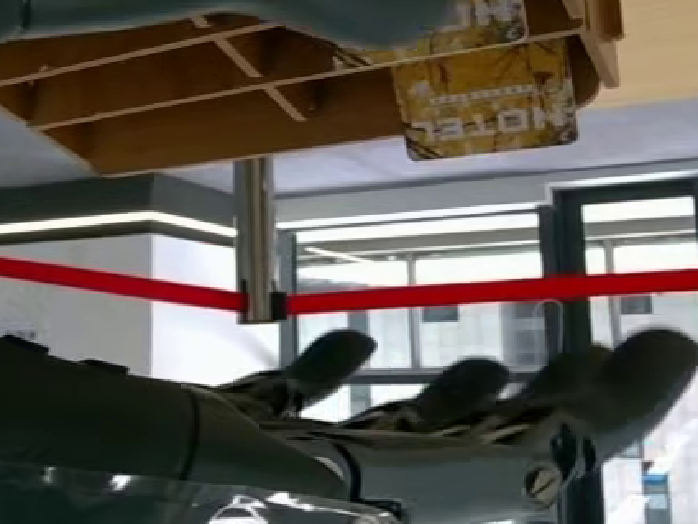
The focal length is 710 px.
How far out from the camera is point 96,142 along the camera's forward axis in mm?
290

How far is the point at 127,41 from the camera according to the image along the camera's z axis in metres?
0.23

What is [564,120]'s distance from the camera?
0.717 feet

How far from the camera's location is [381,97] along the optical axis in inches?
9.71

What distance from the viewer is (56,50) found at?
0.24m

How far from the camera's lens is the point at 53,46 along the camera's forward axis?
0.24 meters
